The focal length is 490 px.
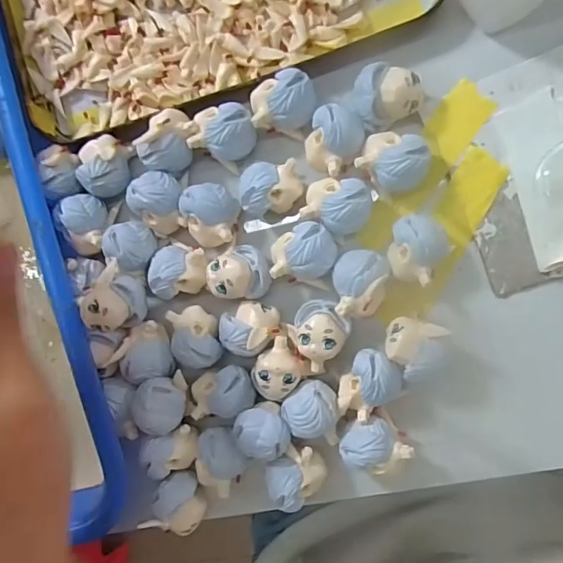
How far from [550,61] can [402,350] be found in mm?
133

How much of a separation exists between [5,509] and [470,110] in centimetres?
22.0

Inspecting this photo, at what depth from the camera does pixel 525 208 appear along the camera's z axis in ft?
0.66

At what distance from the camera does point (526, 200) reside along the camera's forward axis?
20.0 centimetres

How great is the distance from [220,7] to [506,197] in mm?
149

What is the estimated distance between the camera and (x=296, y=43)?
0.21m

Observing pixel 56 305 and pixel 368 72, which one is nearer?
pixel 368 72

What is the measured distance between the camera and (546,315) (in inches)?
8.06

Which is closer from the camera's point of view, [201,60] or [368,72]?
[368,72]

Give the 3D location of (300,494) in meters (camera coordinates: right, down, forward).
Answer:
(0.008, 0.088, 0.203)

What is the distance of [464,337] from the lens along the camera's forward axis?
0.21 meters

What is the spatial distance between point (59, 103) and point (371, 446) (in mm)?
212

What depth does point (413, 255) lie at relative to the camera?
193mm

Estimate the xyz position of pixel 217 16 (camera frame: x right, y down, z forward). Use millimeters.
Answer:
(-28, -117, 216)

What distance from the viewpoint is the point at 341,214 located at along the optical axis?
0.648 ft

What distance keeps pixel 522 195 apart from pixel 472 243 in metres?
0.03

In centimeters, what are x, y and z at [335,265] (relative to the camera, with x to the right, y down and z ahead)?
(2.3, -0.7, 20.5)

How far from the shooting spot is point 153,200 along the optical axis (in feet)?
0.69

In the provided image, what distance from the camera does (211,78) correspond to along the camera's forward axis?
0.22 meters
